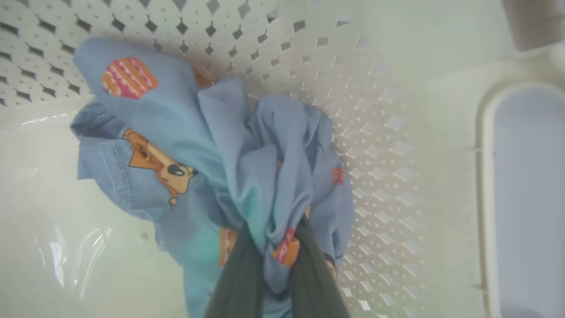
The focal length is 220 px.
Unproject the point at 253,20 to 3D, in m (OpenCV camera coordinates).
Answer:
(-0.015, -0.072, 0.102)

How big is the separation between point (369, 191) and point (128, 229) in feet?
0.574

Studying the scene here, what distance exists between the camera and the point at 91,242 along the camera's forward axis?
0.485ft

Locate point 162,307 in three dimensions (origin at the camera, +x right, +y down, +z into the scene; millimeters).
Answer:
(-94, 106, 162)

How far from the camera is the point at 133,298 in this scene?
15.6cm

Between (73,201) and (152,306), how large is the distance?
0.096 m

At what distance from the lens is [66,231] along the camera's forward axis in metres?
0.143

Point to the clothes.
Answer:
(247,154)

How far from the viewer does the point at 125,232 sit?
0.511ft

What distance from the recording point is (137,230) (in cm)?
15.9

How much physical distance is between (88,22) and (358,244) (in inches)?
7.73

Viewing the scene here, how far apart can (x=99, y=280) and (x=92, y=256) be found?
1.8 centimetres

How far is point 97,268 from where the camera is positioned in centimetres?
14.9

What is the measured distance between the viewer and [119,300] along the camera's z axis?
0.502ft

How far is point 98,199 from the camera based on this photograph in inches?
5.89

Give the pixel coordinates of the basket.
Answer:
[388, 132]
